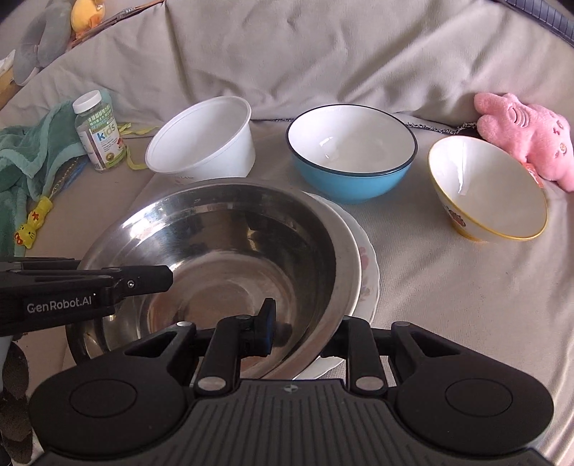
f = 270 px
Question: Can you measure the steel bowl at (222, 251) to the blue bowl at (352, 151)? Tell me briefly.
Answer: Looks like 21 centimeters.

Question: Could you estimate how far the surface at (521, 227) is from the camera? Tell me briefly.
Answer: The surface at (521, 227) sits about 20 centimeters away.

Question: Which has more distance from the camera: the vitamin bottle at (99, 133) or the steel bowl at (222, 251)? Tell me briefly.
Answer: The vitamin bottle is the farther one.

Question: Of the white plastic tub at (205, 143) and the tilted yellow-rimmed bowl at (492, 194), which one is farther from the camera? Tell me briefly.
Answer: The white plastic tub.

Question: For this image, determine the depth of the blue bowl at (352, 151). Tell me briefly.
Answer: Approximately 31 centimeters.

